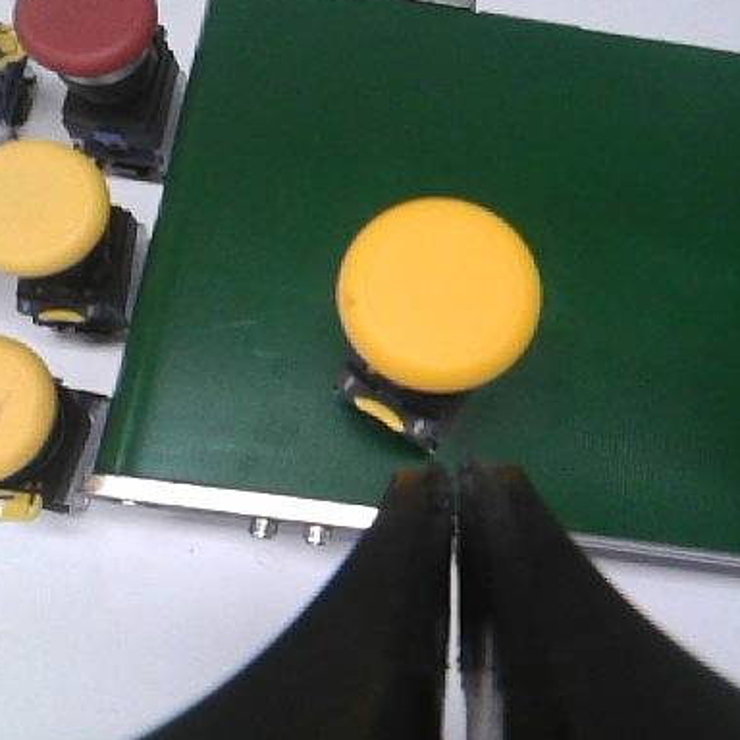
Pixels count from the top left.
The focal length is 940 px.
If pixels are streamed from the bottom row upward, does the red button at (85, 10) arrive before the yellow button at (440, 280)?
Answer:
no
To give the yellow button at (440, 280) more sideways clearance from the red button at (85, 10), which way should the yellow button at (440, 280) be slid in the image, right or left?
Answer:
right
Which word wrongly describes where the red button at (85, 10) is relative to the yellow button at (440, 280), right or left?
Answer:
right
